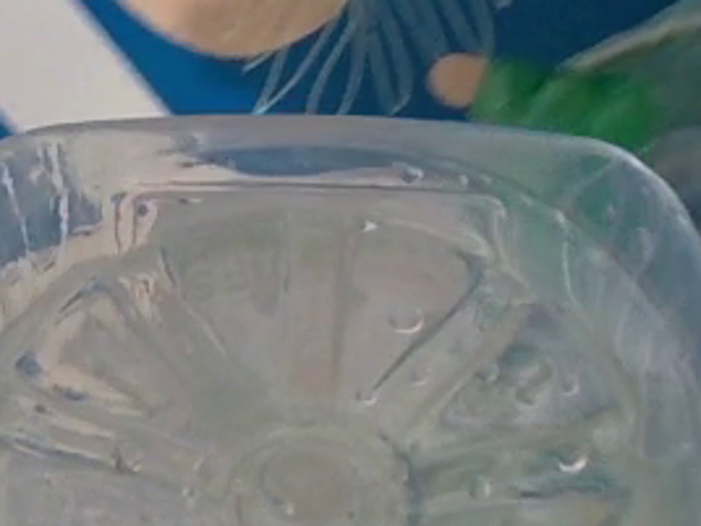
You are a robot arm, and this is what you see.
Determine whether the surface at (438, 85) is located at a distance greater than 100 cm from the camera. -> no
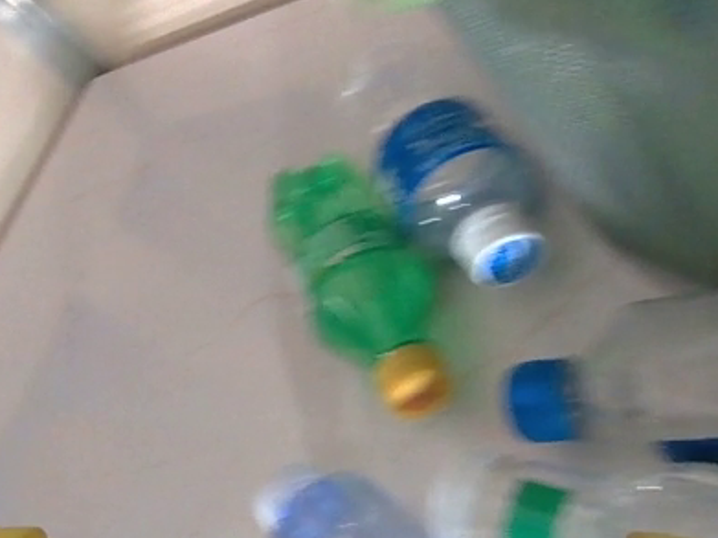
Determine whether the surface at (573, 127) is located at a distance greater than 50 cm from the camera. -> no
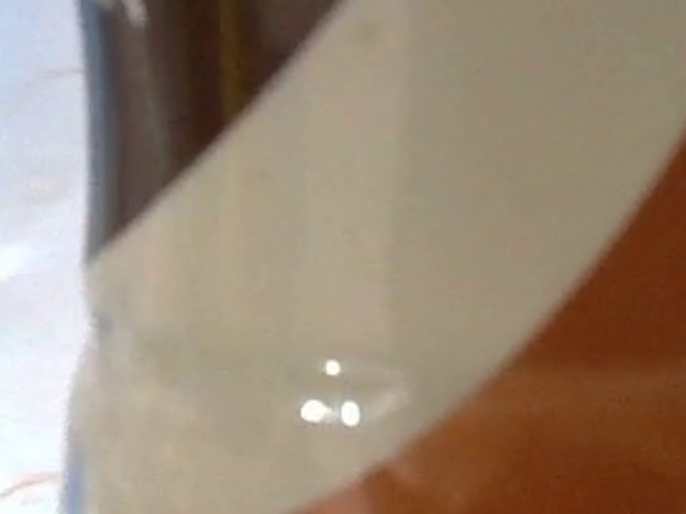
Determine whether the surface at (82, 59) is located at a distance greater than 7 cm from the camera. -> yes
